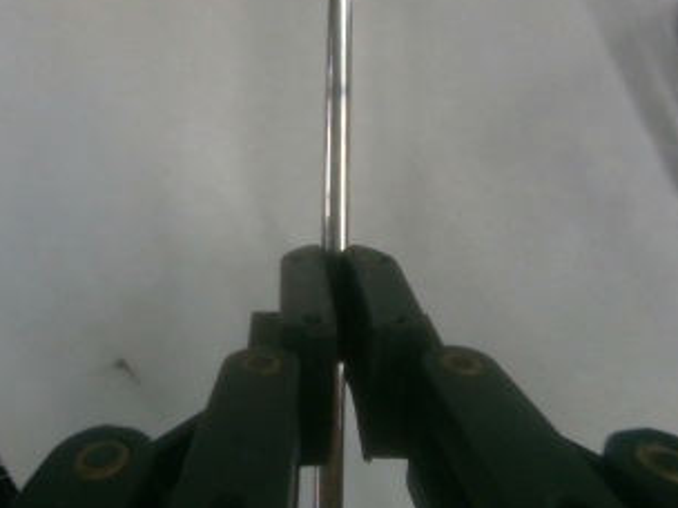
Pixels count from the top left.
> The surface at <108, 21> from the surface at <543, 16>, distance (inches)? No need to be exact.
5 in.
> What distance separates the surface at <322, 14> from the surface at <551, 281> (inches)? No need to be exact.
4 in.
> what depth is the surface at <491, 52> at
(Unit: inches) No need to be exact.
6 in.
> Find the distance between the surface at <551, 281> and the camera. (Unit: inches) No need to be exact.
6 in.
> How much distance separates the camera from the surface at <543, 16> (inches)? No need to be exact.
6 in.
